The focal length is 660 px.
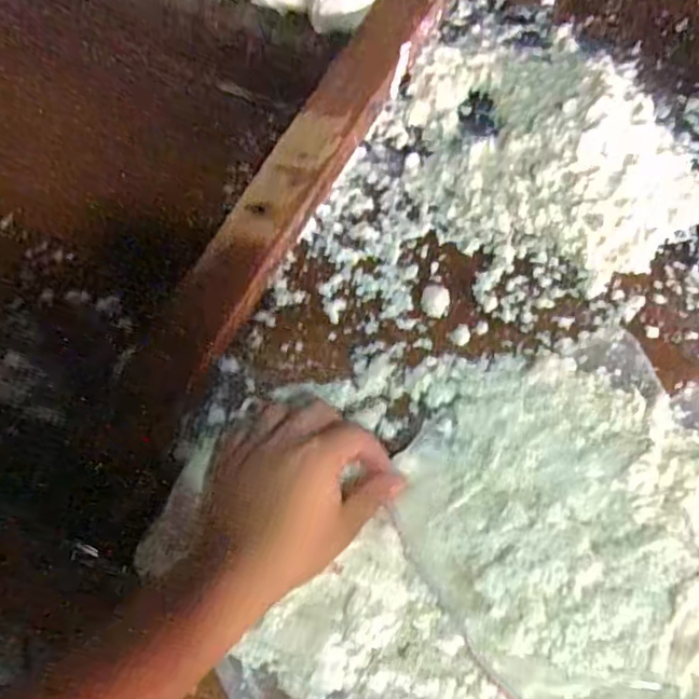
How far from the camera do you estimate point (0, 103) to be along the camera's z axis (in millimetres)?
581

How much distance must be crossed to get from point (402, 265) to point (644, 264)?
16.4 cm

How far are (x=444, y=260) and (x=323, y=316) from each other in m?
0.09

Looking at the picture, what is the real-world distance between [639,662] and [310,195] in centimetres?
34.3

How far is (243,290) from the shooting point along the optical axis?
0.43 m

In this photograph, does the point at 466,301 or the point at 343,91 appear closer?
the point at 466,301

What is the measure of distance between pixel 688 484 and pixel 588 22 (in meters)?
0.38

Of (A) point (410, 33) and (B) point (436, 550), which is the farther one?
(A) point (410, 33)

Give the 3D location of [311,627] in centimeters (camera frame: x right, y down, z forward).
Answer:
(-2.0, 14.7, 33.8)

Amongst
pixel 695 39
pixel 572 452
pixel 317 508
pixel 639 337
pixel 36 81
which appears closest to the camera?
pixel 317 508

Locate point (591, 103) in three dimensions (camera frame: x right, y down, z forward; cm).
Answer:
(16.8, -17.0, 45.8)

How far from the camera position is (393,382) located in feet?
1.35

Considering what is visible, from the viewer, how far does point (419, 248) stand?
457 millimetres

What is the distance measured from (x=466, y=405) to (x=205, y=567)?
17.9cm

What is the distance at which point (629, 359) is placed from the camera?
402mm

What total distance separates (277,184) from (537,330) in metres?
0.19

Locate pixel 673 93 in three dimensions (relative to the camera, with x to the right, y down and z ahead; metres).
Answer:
(0.244, -0.192, 0.492)

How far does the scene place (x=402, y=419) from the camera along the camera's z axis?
0.40 meters

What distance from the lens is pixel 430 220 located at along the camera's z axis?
465 mm

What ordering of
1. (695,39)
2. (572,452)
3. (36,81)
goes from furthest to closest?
(36,81)
(695,39)
(572,452)

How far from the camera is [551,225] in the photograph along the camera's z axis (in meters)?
0.44

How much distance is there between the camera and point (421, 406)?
0.40 meters

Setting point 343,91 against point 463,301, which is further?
point 343,91
